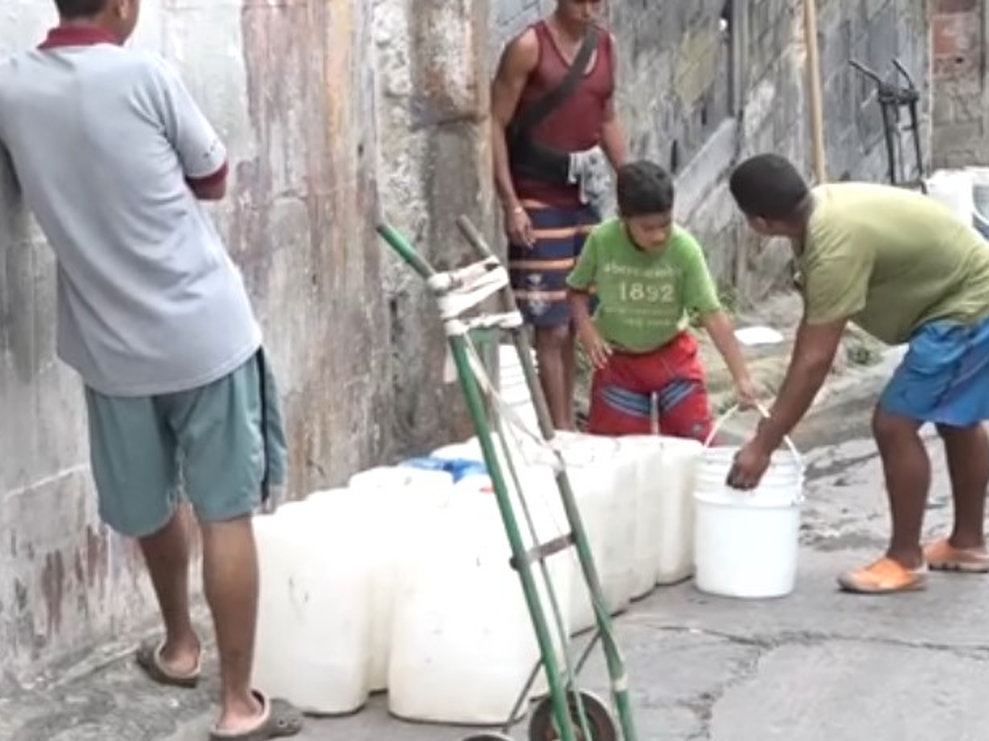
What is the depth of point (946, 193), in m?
13.95
